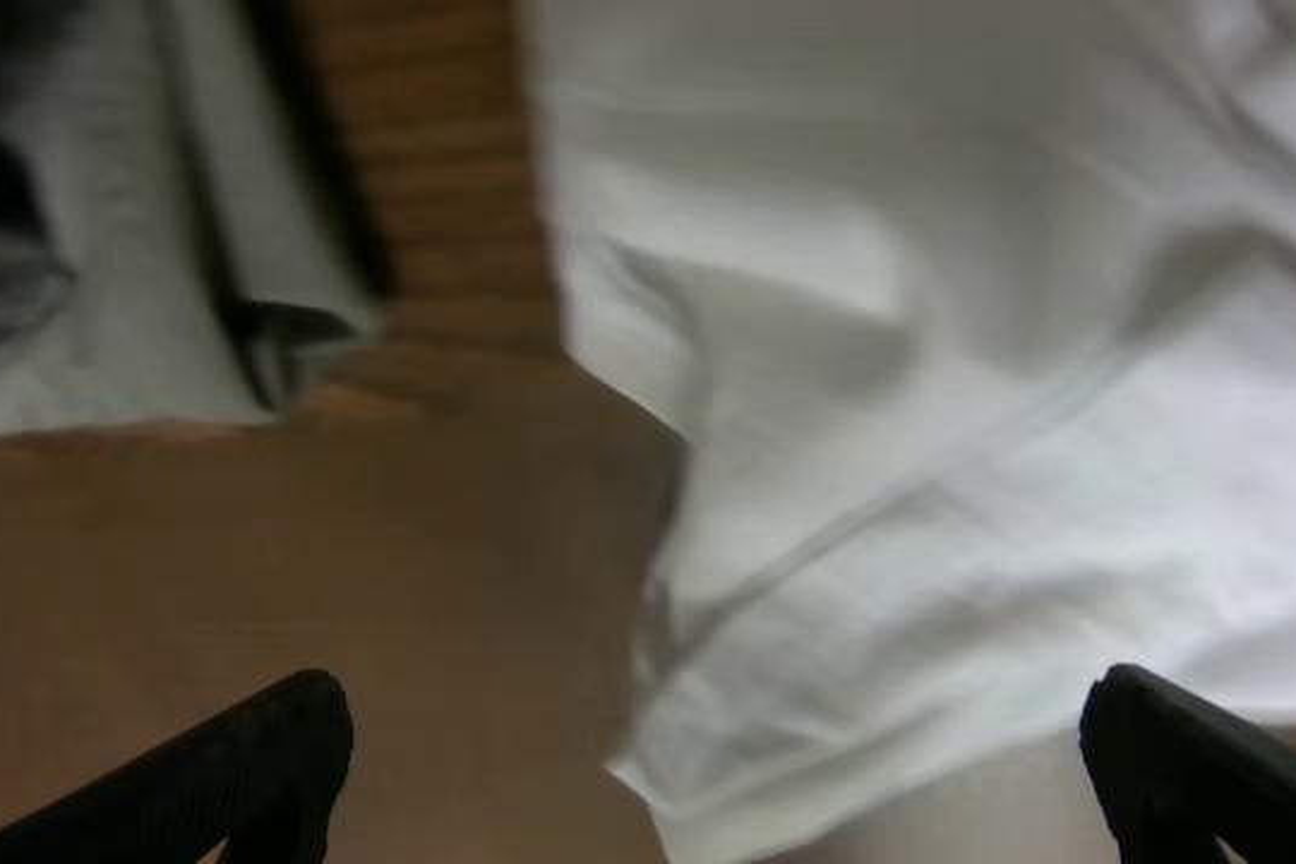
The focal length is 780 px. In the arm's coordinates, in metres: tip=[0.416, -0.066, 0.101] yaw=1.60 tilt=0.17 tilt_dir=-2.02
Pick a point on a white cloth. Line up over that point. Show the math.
White cloth: at (1018, 262)
Where the gripper would land: (781, 407)
Error right in the picture ≈ 0.052 m
Error up in the picture ≈ 0.038 m
Picture right, in the arm's axes = (cos(yaw), sin(yaw)) = (cos(1.60), sin(1.60)) = (-0.029, 1.000)
Picture up, in the arm's axes = (-sin(yaw), cos(yaw)) = (-1.000, -0.029)
Move = error right * picture right + error up * picture up = 0.052 * (-0.029, 1.000) + 0.038 * (-1.000, -0.029) = (-0.040, 0.051) m
New position = tip + move = (0.416, -0.066) + (-0.040, 0.051) = (0.376, -0.015) m
Distance to move = sqrt((-0.040)^2 + 0.051^2) = 0.065 m
Already lined up (within 0.02 m)? 0.065 >= 0.02, so no
